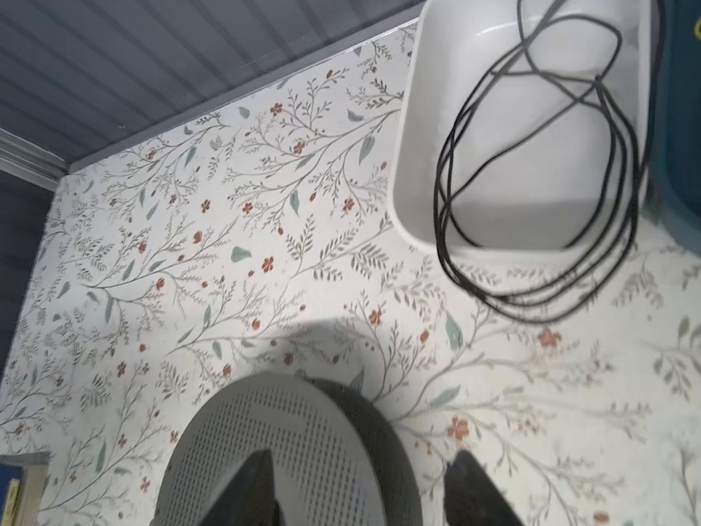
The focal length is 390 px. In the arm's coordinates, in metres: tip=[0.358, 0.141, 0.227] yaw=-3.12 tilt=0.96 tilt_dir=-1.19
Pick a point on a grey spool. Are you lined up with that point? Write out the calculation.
Grey spool: pixel (344, 484)
Spot straight below the gripper: (496, 444)
Offset right in the picture ~ -0.085 m
Offset up in the picture ~ -0.020 m
Picture right, in the arm's axes = (cos(yaw), sin(yaw)) = (cos(-3.12), sin(-3.12)) = (-1.000, -0.022)
Picture up, in the arm's axes = (-sin(yaw), cos(yaw)) = (0.022, -1.000)
Move = offset right * picture right + offset up * picture up = -0.085 * (-1.000, -0.022) + (-0.020) * (0.022, -1.000) = (0.085, 0.022) m
New position = tip + move = (0.358, 0.141) + (0.085, 0.022) = (0.443, 0.163) m
Length of the move = sqrt(0.085**2 + 0.022**2) = 0.088 m
Lined up (within 0.02 m)? 0.088 >= 0.02, so no
